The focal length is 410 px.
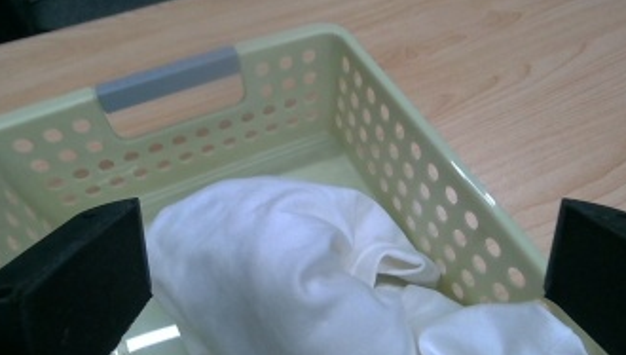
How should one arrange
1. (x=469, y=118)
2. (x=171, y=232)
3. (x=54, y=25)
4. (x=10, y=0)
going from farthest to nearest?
(x=54, y=25)
(x=10, y=0)
(x=469, y=118)
(x=171, y=232)

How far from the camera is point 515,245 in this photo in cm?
16.4

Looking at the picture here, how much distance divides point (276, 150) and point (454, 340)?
0.176 m

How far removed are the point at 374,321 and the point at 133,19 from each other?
371 mm

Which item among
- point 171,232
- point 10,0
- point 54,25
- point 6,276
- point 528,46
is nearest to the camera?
point 6,276

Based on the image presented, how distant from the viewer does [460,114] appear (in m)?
0.318

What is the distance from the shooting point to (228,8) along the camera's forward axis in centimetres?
40.4

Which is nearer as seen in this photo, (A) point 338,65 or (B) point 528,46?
(A) point 338,65

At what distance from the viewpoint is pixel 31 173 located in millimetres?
222

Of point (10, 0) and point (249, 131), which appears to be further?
point (10, 0)

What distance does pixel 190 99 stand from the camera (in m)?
0.327

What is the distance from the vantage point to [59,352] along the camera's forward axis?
62mm

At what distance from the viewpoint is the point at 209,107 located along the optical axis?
1.062 feet

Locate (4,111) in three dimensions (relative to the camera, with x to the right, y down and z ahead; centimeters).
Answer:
(-24.3, -5.2, 31.9)

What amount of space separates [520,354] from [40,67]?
40.2cm

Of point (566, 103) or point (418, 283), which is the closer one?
point (418, 283)

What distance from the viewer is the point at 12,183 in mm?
216

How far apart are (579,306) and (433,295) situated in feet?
0.414

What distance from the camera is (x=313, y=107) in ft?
0.929

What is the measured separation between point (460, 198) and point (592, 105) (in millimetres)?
214

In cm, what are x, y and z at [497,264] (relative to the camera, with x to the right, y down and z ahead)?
(7.9, 3.8, 17.7)

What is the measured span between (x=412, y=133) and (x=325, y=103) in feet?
0.300

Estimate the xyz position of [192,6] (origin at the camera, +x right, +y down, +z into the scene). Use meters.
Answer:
(-0.118, -0.167, 0.405)
